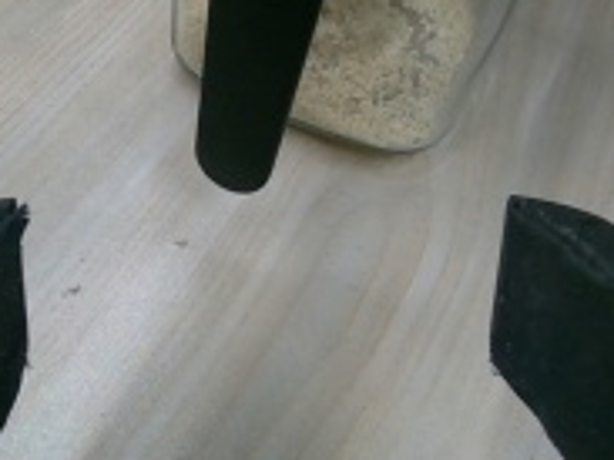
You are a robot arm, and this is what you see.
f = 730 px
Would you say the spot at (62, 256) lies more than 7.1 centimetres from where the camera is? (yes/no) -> yes
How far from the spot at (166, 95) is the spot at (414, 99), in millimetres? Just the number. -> 60
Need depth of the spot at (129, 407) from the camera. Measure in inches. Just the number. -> 5.3
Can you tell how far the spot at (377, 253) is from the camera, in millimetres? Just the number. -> 161
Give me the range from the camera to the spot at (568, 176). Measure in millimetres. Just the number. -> 183
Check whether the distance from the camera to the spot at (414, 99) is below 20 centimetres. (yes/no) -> yes
